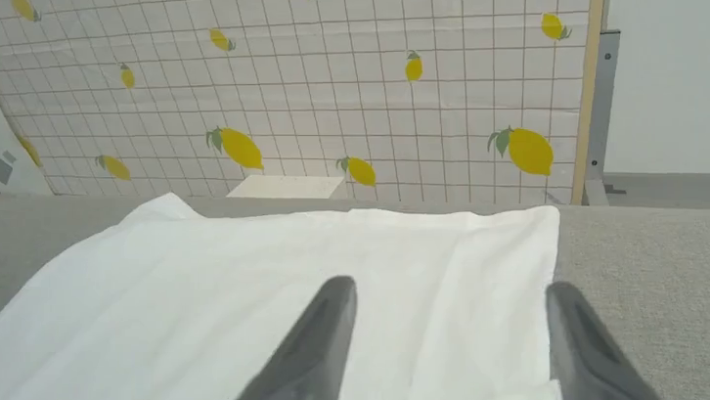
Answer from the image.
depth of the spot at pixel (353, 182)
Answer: About 1007 mm.
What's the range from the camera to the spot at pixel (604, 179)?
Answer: About 965 mm.
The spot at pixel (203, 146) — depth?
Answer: About 1092 mm.
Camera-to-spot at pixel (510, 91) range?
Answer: About 806 mm.
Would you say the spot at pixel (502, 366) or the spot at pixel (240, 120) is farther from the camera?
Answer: The spot at pixel (240, 120).
